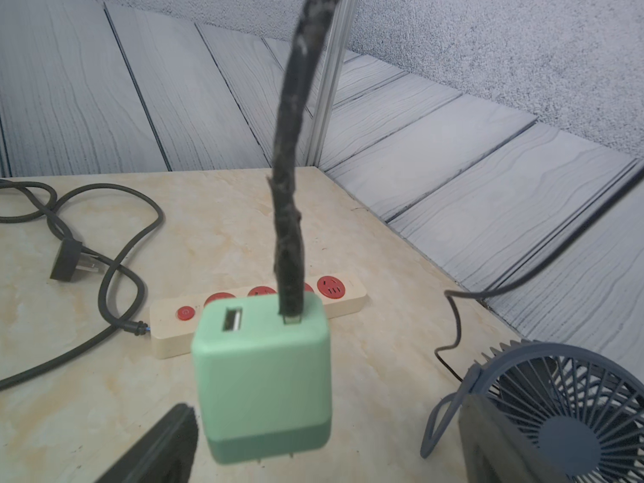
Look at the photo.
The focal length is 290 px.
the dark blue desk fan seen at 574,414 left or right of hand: Right.
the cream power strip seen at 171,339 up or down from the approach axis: Down.
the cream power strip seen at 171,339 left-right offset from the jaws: 13 cm to the left.
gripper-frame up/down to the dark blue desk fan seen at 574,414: 10 cm down.
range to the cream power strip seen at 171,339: 26 cm.
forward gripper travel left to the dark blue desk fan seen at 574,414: 7 cm.
